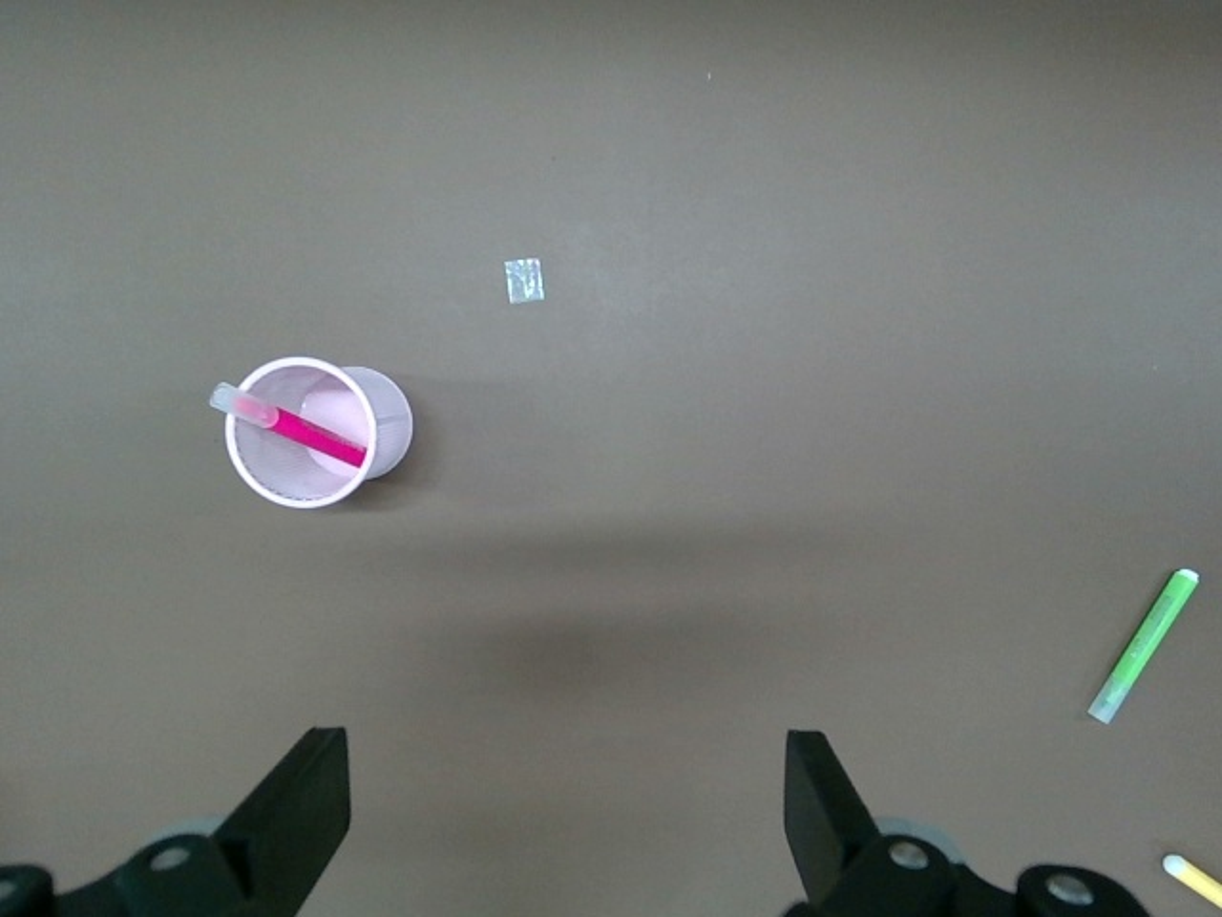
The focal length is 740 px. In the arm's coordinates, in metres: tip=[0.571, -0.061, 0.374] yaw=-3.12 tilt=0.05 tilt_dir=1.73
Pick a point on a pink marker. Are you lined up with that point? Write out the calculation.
Pink marker: pixel (226, 400)
Going straight down, the gripper lands at: (600, 483)
Gap right in the image ≈ -0.209 m
Gap up in the image ≈ 0.070 m
Image right, in the arm's axes = (cos(yaw), sin(yaw)) = (cos(-3.12), sin(-3.12)) = (-1.000, -0.022)
Image up, in the arm's axes = (-sin(yaw), cos(yaw)) = (0.022, -1.000)
Move = gap right × image right + gap up × image up = -0.209 × (-1.000, -0.022) + 0.070 × (0.022, -1.000) = (0.211, -0.065) m
New position = tip + move = (0.571, -0.061) + (0.211, -0.065) = (0.782, -0.126) m
Distance to move = √(0.211² + (-0.065)²) = 0.221 m
Lined up (within 0.02 m)? 0.221 ≥ 0.02, so no
